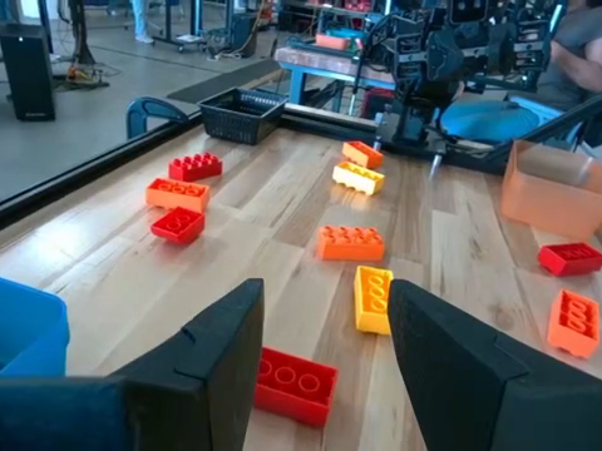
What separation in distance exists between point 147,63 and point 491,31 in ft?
16.487

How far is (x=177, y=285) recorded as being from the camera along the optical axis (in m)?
0.350

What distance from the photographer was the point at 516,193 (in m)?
0.547

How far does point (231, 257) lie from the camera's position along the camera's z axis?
0.396 metres

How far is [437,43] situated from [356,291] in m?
0.392

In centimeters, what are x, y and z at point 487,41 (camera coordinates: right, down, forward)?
(24.1, -23.8, 52.7)

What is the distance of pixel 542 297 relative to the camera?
410mm

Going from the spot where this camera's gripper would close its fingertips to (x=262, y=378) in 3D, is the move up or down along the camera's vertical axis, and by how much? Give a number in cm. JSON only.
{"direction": "down", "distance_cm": 7.9}

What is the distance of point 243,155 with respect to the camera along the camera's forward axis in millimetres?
626

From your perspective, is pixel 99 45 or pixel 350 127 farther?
pixel 99 45

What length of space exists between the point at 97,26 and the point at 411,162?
6.205 meters

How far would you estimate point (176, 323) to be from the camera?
312 mm

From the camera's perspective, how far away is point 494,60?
523 millimetres

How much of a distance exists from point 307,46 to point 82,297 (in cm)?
171.9

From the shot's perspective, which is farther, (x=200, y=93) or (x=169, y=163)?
(x=200, y=93)

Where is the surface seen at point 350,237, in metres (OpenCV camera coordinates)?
(0.051, 0.012, 0.420)

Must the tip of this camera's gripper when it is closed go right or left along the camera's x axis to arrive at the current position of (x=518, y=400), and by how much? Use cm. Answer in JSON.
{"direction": "right", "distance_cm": 2.2}

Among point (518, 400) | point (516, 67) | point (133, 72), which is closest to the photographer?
point (518, 400)

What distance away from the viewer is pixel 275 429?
25.0 centimetres

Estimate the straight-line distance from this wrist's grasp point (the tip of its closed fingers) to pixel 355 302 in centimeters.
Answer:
26.0

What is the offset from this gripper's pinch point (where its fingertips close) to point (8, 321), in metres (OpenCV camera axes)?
(-0.189, 0.039, 0.135)

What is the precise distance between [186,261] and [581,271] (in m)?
0.429

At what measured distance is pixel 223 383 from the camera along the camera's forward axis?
0.201ft

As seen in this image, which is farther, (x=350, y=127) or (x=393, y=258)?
(x=350, y=127)

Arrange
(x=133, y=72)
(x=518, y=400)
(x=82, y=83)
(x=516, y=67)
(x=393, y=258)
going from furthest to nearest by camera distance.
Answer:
(x=133, y=72), (x=82, y=83), (x=516, y=67), (x=393, y=258), (x=518, y=400)

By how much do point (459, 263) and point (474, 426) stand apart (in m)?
0.402

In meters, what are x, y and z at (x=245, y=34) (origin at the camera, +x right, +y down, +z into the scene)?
(-0.812, -2.770, 5.875)
